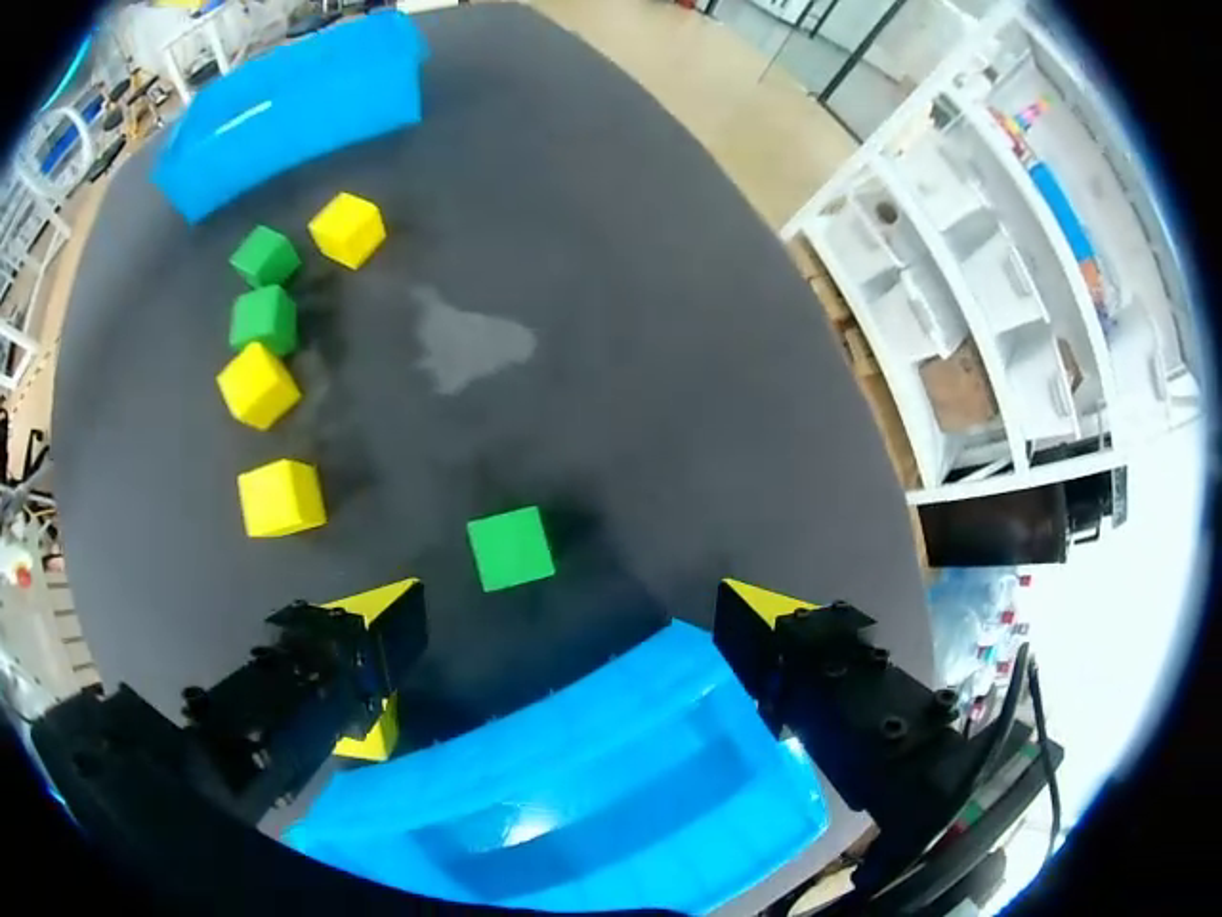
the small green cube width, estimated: 3 cm
